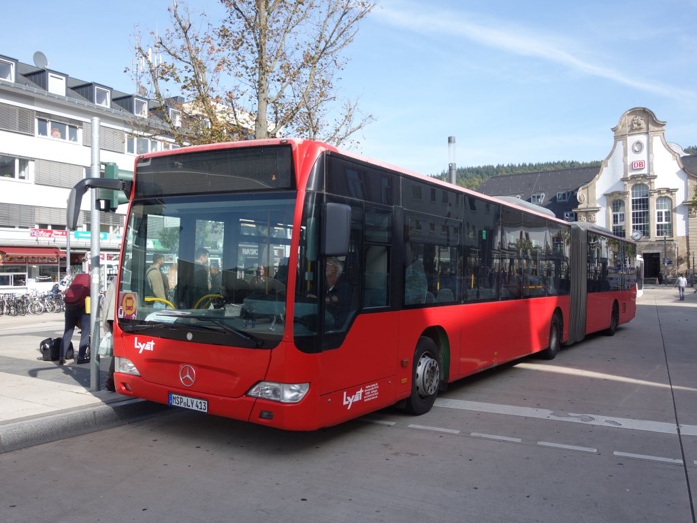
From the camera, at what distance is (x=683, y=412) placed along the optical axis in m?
7.91

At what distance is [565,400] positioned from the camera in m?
8.59

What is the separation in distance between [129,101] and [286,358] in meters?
44.4

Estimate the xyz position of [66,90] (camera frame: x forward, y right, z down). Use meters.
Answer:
(40.56, -18.35, -11.09)

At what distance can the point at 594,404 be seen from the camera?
8.32m

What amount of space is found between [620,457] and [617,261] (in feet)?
42.9

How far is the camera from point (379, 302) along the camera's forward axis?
21.1 feet

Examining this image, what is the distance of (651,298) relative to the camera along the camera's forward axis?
42438 mm

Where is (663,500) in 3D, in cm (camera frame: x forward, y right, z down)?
(484, 245, 185)

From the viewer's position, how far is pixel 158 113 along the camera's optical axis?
13.5 meters

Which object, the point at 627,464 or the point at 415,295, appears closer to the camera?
the point at 627,464

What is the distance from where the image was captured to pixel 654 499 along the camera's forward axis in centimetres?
486

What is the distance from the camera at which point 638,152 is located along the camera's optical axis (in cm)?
7244

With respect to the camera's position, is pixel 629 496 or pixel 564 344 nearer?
pixel 629 496

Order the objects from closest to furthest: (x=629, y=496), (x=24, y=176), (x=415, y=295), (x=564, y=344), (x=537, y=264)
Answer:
(x=629, y=496) → (x=415, y=295) → (x=537, y=264) → (x=564, y=344) → (x=24, y=176)

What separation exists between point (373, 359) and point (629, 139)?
75.6 meters

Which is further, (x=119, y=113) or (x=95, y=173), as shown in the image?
(x=119, y=113)

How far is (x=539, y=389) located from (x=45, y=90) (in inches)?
1502

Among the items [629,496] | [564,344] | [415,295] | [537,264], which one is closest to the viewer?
[629,496]

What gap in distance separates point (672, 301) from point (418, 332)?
36522mm

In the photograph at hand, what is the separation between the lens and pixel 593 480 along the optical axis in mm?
5301

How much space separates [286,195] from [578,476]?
3.53m

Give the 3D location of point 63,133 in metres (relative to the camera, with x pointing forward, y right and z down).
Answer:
(38.50, -17.59, -7.92)
